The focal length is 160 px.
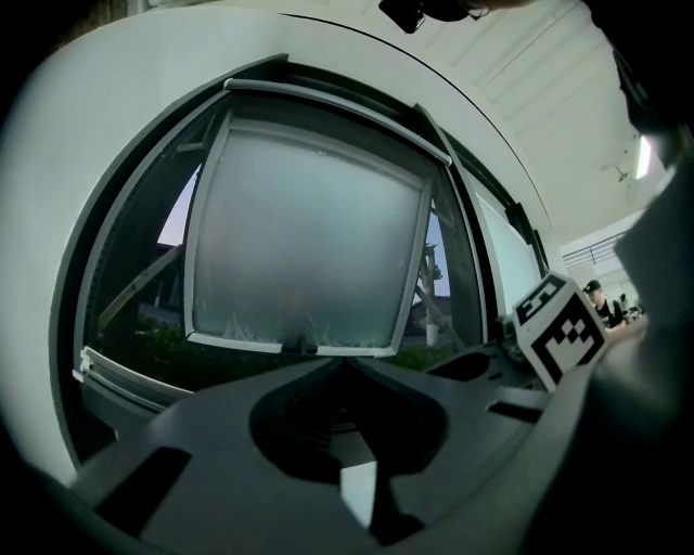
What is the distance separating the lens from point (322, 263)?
52.3 cm

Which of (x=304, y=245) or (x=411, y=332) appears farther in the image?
(x=411, y=332)

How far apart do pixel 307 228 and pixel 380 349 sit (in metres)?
0.538

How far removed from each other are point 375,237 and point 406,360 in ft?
1.562

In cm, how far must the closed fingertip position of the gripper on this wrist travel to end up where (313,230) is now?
45.1

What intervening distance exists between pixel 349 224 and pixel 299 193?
18.9 centimetres

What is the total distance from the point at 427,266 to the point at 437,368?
464 millimetres

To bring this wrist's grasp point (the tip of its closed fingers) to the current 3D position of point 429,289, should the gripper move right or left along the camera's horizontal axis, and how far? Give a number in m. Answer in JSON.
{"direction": "right", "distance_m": 0.289}

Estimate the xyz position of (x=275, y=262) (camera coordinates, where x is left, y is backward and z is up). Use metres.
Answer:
(0.215, -0.481, 0.045)

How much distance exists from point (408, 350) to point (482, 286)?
353mm

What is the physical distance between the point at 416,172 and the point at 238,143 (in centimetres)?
65.8

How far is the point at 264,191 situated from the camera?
43.7cm

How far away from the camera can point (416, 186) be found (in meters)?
0.586

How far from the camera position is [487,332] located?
33.1 cm

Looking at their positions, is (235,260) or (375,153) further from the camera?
(375,153)

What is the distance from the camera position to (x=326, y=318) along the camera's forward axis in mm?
553

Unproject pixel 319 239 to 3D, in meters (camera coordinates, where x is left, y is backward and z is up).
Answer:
(0.084, -0.508, 0.122)

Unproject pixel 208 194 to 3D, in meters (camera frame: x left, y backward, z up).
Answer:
(0.419, -0.383, 0.254)

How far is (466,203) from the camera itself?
1.462ft

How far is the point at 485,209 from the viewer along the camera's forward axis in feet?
2.495

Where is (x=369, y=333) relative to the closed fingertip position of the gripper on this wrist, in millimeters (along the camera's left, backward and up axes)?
(-83, -501, -164)

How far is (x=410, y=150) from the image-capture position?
0.471 meters

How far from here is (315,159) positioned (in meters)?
0.463

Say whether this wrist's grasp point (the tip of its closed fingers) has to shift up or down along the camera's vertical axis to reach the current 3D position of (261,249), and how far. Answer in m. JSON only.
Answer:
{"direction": "up", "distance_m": 0.137}

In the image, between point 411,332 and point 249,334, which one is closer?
point 249,334
